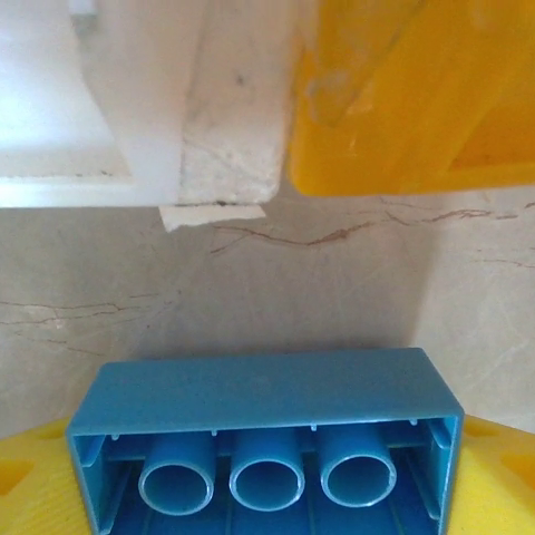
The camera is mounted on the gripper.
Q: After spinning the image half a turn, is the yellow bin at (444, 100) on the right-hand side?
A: No.
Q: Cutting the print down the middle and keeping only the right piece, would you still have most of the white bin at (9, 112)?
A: No.
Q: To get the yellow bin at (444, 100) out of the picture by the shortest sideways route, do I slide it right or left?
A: Right.
